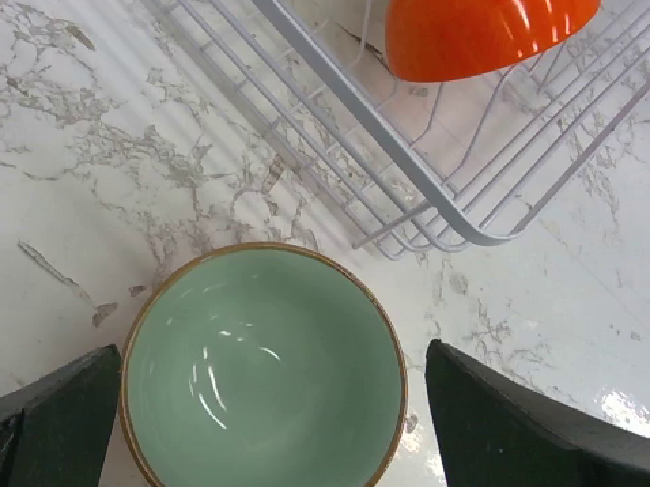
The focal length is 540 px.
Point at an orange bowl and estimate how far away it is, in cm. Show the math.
Pixel: (464, 19)
Opposite edges: (386, 21), (586, 21)
Size in pixels = 586 - 386 = 200 px
Physical size ≈ 9.7 cm
Depth = focal length × physical size / size in pixels = 540 × 9.7 / 200 = 26.2 cm
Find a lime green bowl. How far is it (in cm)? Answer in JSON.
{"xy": [264, 384], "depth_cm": 26.0}
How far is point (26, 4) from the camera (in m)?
0.303
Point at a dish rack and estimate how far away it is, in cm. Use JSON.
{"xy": [446, 166], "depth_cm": 35.2}
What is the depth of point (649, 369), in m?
0.360
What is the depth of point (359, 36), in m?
0.354
